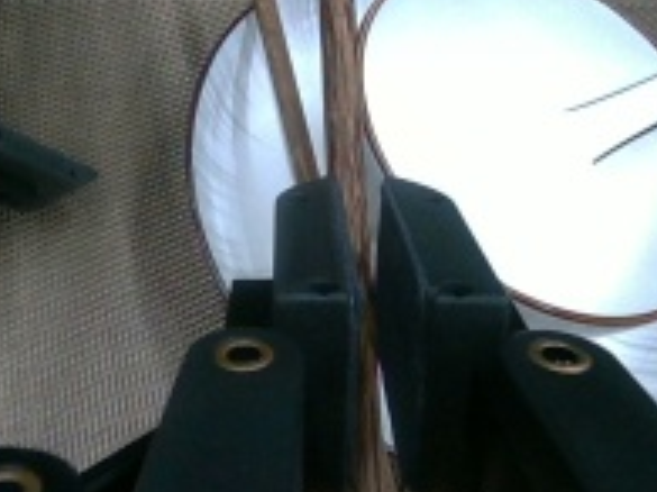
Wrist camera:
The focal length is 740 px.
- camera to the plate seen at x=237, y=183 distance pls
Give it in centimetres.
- 22.8 cm.
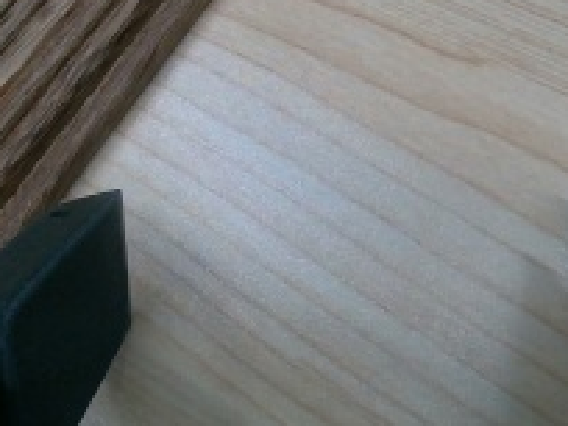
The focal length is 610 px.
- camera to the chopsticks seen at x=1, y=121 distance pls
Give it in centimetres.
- 11.6 cm.
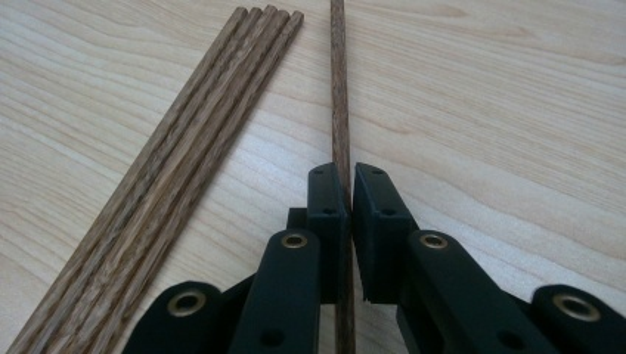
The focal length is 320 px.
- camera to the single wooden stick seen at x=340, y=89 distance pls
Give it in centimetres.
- 13.8 cm.
